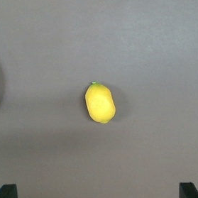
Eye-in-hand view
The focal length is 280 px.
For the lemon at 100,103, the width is 5.8 centimeters.
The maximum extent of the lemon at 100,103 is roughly 9.2 centimeters.
